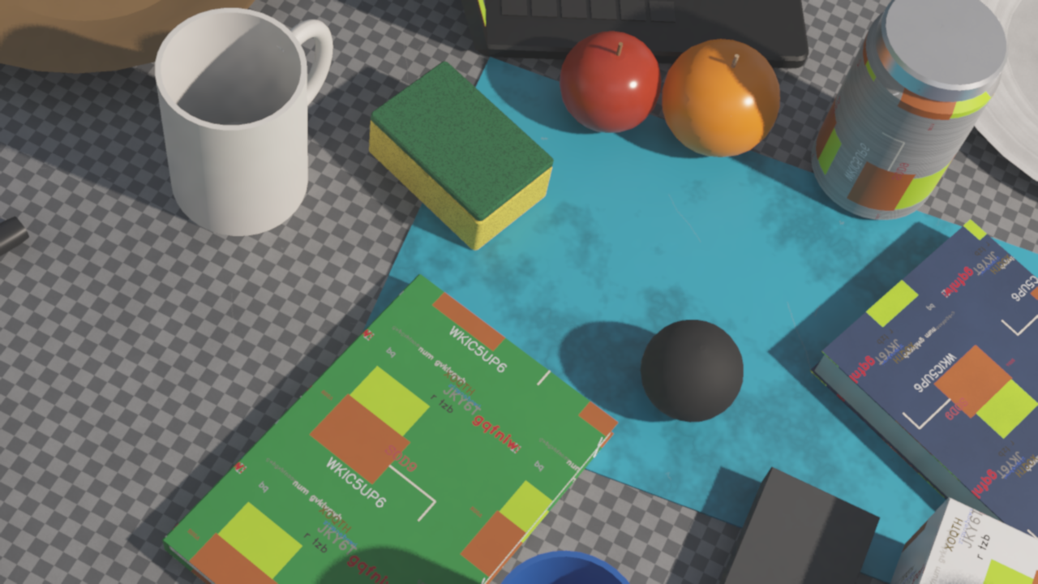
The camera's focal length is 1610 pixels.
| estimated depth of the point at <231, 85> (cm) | 93.0 |
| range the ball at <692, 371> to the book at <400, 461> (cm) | 16.3 |
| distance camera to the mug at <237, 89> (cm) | 93.4 |
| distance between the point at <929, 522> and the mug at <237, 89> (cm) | 45.6 |
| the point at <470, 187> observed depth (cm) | 91.6 |
